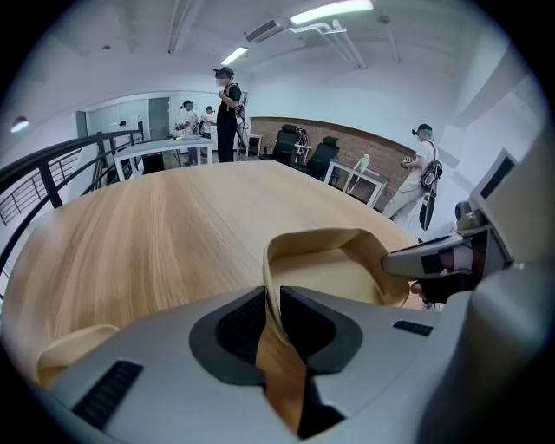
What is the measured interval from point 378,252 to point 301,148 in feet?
10.421

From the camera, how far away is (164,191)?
283 mm

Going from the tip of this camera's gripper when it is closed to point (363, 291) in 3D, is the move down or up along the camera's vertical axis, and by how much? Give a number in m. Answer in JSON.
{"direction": "down", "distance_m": 0.034}

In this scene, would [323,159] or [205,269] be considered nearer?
[205,269]

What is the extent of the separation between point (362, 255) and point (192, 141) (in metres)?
1.876

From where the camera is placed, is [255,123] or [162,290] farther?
[255,123]

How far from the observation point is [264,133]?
12.285 ft

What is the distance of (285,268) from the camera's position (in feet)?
0.476

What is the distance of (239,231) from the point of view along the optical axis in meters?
0.222

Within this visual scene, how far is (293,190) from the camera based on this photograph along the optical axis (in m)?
0.409

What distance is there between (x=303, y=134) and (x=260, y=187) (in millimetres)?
3119

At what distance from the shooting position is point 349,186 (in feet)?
8.171

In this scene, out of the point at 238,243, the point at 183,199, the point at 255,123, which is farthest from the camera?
the point at 255,123

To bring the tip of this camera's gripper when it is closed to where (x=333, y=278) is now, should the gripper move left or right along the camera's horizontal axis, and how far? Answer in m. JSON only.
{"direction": "right", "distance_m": 0.062}

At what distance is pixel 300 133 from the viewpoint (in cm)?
270.1

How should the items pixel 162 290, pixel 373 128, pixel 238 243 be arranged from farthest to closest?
pixel 373 128
pixel 238 243
pixel 162 290

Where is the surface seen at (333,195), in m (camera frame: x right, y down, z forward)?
(0.209, -0.095, 0.440)

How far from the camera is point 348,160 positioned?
234.3 cm

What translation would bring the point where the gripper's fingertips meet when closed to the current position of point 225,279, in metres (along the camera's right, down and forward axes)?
(-0.069, 0.018, 0.039)

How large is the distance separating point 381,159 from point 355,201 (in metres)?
2.432

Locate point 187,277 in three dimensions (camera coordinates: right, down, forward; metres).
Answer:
(-0.109, 0.069, 0.139)

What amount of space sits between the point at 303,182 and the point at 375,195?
1358 mm

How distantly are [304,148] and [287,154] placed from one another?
90.1 centimetres

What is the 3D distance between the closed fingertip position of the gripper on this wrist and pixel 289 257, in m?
0.047

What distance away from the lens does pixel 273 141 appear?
11.838ft

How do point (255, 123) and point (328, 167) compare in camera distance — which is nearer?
point (328, 167)

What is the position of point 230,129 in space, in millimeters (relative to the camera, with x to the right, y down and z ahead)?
(-649, -1345, 1614)
